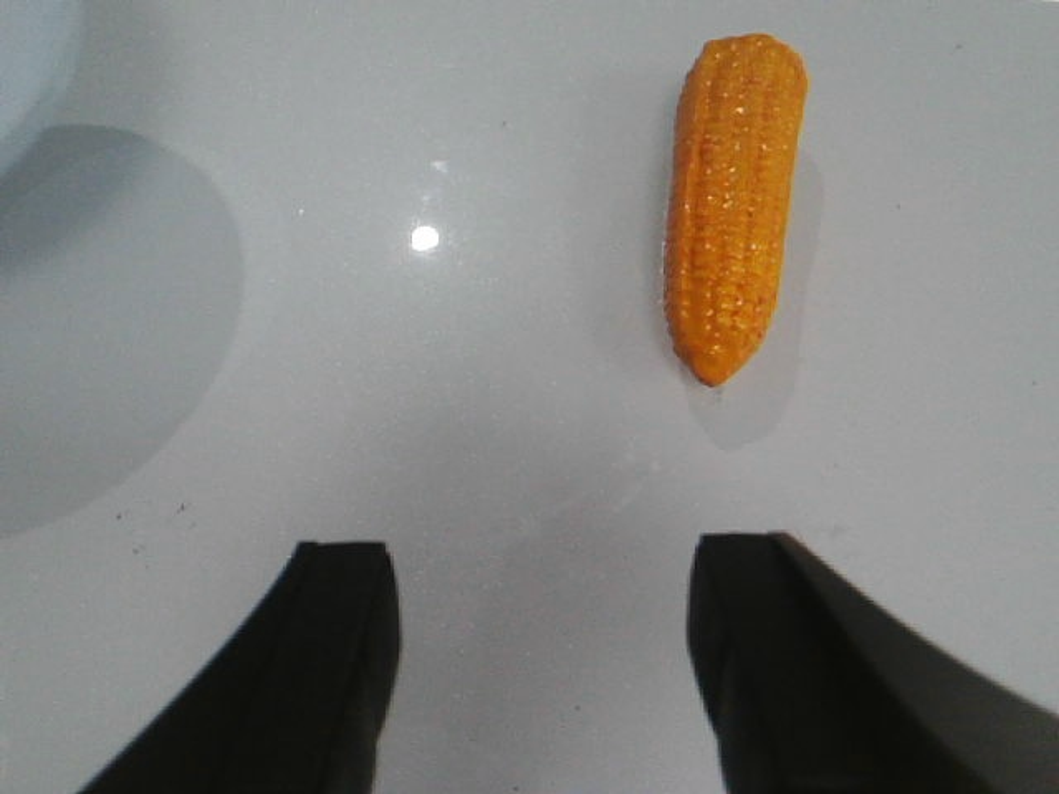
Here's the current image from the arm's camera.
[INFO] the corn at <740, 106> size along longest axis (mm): 129
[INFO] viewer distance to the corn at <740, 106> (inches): 11.4
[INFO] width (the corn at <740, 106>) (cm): 4.0
